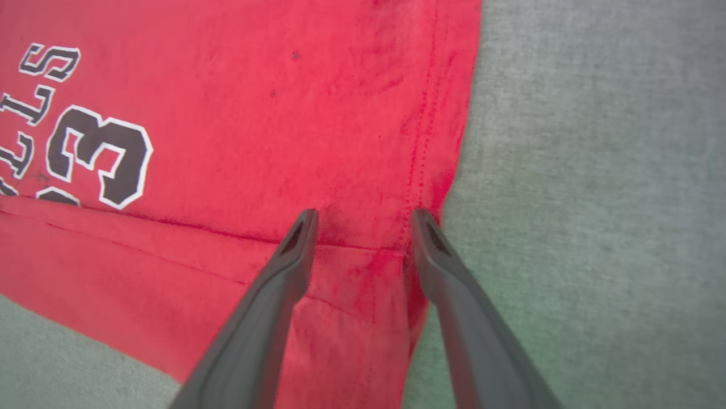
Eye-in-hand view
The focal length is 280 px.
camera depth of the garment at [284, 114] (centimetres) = 12
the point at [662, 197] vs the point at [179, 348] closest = point at [662, 197]
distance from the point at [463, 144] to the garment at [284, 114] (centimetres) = 8
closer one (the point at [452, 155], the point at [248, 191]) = point at [452, 155]
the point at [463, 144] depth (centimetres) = 11
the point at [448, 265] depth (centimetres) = 8
